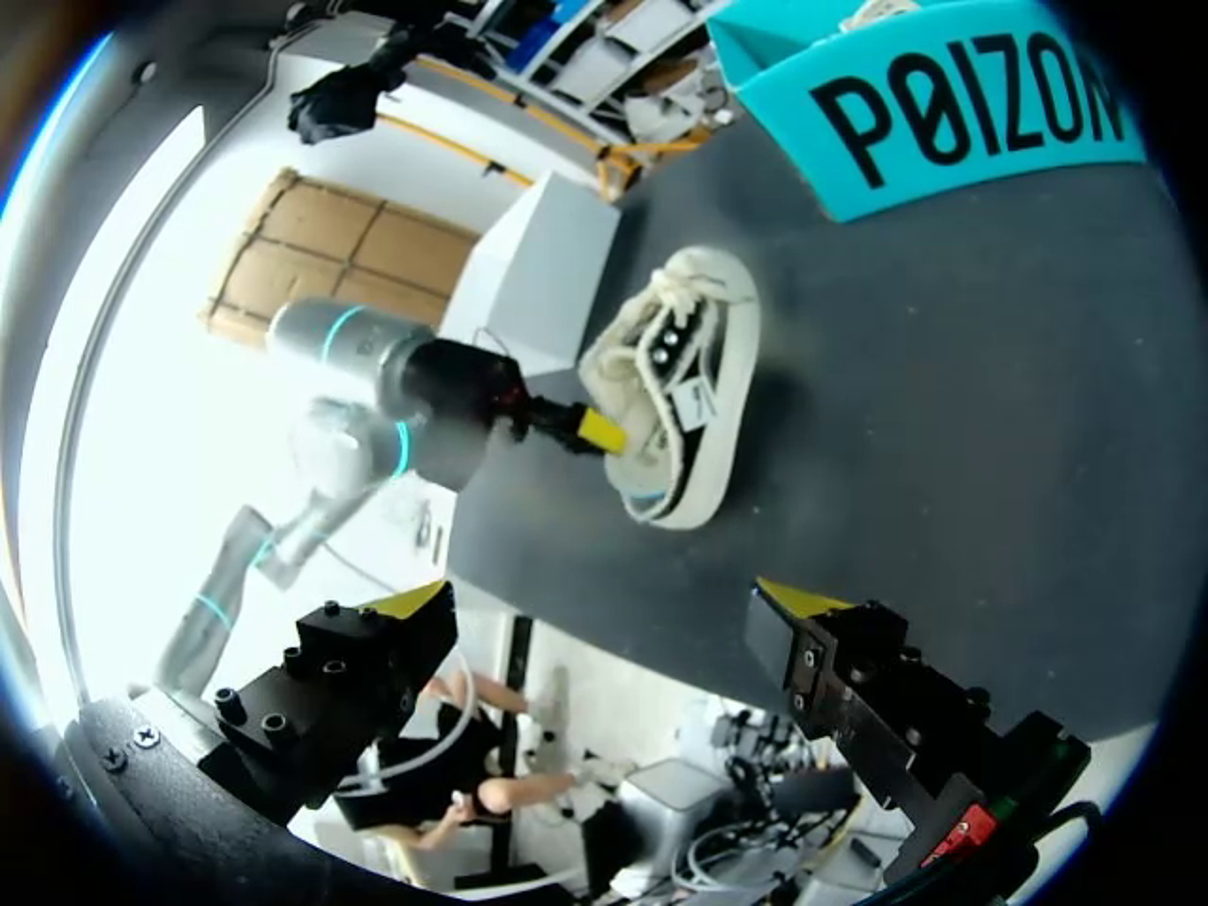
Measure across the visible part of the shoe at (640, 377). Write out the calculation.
True span ≈ 13.7 cm
Endpoints: (580, 364), (744, 401)
Span in the image = sqrt((744 - 580)^2 + (401 - 364)^2) = 168 px
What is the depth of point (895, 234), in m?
0.218
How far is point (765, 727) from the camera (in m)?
0.699
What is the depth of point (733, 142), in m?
0.403
